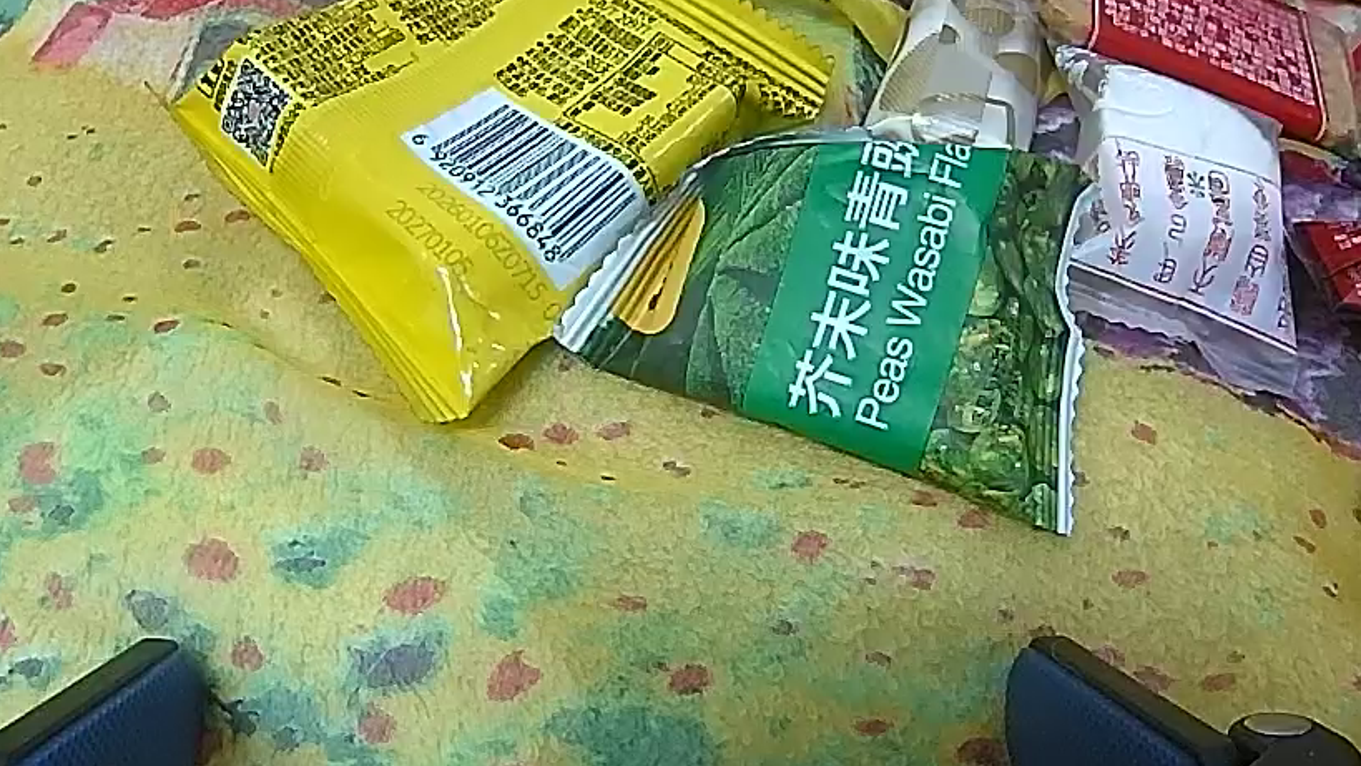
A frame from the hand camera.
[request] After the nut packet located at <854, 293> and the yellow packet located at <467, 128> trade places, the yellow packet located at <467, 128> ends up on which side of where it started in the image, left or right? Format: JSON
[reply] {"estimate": "right"}
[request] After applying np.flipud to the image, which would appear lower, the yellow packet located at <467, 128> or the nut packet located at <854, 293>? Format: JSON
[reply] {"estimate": "the yellow packet"}
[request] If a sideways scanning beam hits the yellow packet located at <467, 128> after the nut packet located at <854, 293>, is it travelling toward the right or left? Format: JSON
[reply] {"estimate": "left"}
